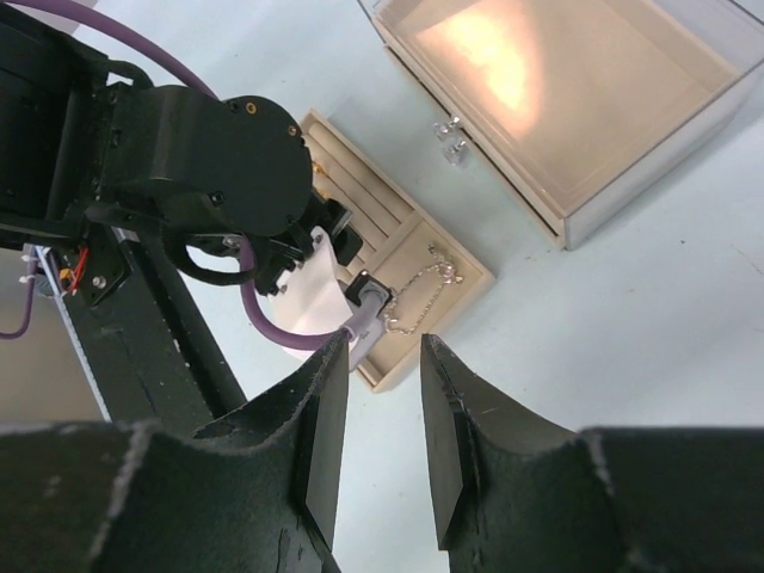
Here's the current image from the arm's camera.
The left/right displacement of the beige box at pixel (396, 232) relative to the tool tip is 0.9 cm right.
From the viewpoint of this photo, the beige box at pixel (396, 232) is 38.8 cm away.
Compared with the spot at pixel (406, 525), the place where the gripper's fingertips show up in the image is higher.
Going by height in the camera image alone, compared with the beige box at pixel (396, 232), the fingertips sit lower.
